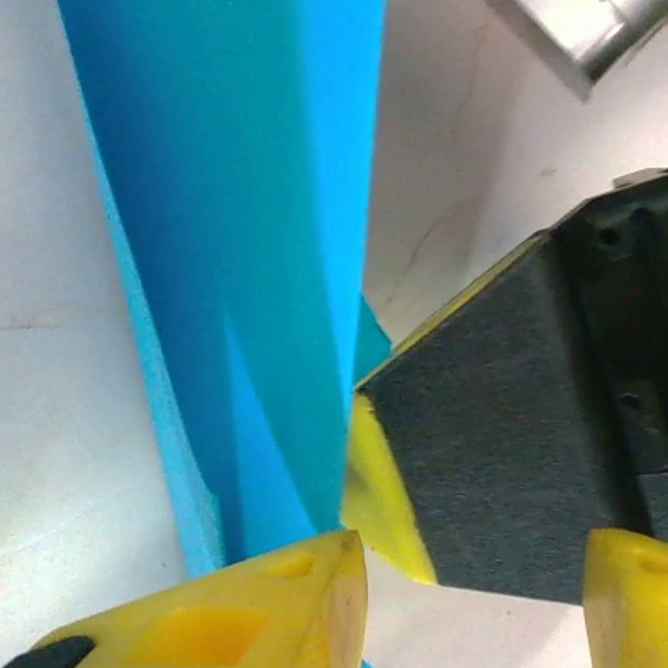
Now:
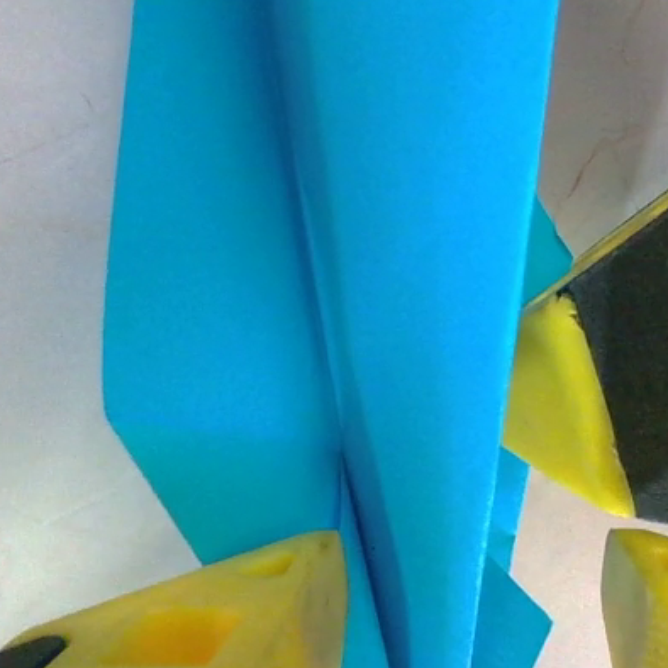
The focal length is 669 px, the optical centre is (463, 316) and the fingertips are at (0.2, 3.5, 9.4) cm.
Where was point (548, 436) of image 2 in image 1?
[362, 516]
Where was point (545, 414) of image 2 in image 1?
[357, 498]
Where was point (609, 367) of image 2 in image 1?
[404, 456]
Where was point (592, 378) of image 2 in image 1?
[391, 467]
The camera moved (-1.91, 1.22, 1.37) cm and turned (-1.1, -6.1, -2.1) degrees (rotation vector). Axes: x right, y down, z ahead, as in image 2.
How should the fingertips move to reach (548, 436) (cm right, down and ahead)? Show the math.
Same point in image 1: (362, 516)
Lens distortion: small
Without the rotation = (362, 516) rotated by (1.1, 6.1, 2.1) degrees = (427, 498)
Shift in x = 427 − 548 = -121 px
Pixels from centre = 427 − 463 = -36 px
Depth = (focal length × move right − pixels from centre × move ahead) / shift = (669 × (-1.91) − (-36) × 1.37) / (-121) = (-1277.79 − (-49.32)) / (-121) = -1228.47 / (-121) = 10.2 cm
Right of the camera = (x − centre x) × depth / focal length = (548 − 463) × 10.2 / 669 = 1.3 cm
Down from the camera = (y − centre y) × depth / focal length = (436 − 316) × 10.2 / 669 = 1.8 cm
Offset = (right, down, depth) − fingertips = (1.3, 1.8, 10.2) − (0.2, 3.5, 9.4) = (1.1, -1.7, 0.8) cm
Between the fingers? maybe
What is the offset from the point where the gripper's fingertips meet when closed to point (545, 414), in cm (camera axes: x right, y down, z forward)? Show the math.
Same point in image 1: (357, 498)
Lens distortion: small
Without the rotation = (357, 498) rotated by (1.1, 6.1, 2.1) degrees = (423, 480)
Shift in x = 423 − 545 = -122 px
Pixels from centre = 423 − 463 = -40 px
Depth = (focal length × move right − pixels from centre × move ahead) / shift = (669 × (-1.91) − (-40) × 1.37) / (-122) = (-1277.79 − (-54.8)) / (-122) = -1222.99 / (-122) = 10.0 cm
Right of the camera = (x − centre x) × depth / focal length = (545 − 463) × 10.0 / 669 = 1.2 cm
Down from the camera = (y − centre y) × depth / focal length = (414 − 316) × 10.0 / 669 = 1.5 cm
Offset = (right, down, depth) − fingertips = (1.2, 1.5, 10.0) − (0.2, 3.5, 9.4) = (1.0, -2.0, 0.6) cm
Between the fingers? no
